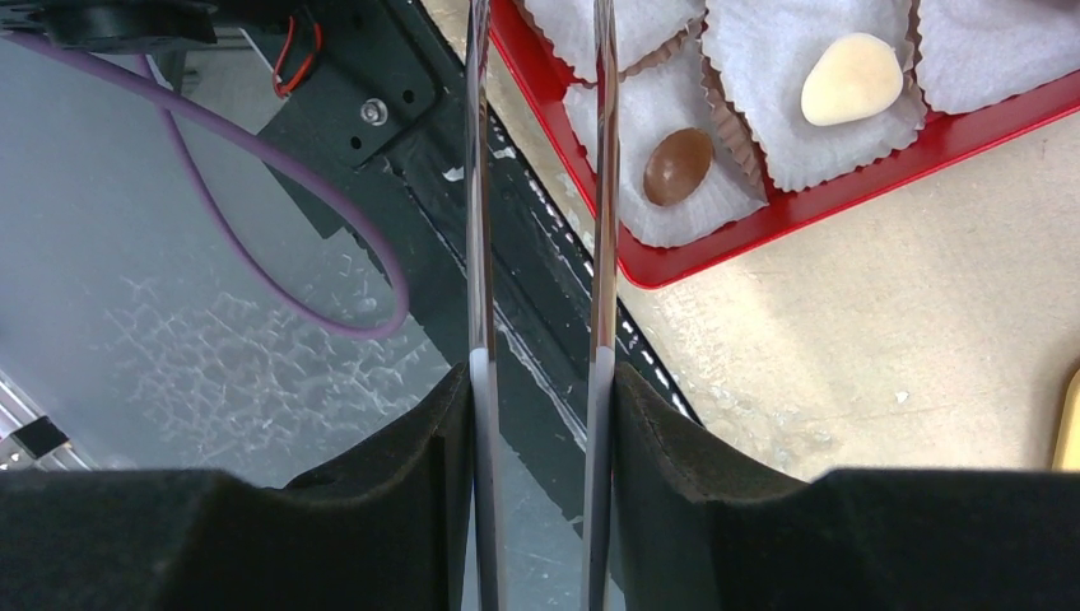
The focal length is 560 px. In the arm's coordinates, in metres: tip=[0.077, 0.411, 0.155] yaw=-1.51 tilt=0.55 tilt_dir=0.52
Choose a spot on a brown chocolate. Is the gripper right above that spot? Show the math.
Brown chocolate: at (680, 159)
Where the gripper would land: (622, 234)
Gap right in the image: about 0.026 m
Gap up in the image: about 0.041 m
Image right, in the arm's axes = (cos(yaw), sin(yaw)) = (cos(-1.51), sin(-1.51)) = (0.061, -0.998)
Image up, in the arm's axes = (-sin(yaw), cos(yaw)) = (0.998, 0.061)
Move = gap right * image right + gap up * image up = 0.026 * (0.061, -0.998) + 0.041 * (0.998, 0.061) = (0.043, -0.023) m
New position = tip + move = (0.077, 0.411) + (0.043, -0.023) = (0.120, 0.388) m
Distance to move = sqrt(0.043^2 + (-0.023)^2) = 0.049 m
Lined up (within 0.02 m)? 0.049 >= 0.02, so no
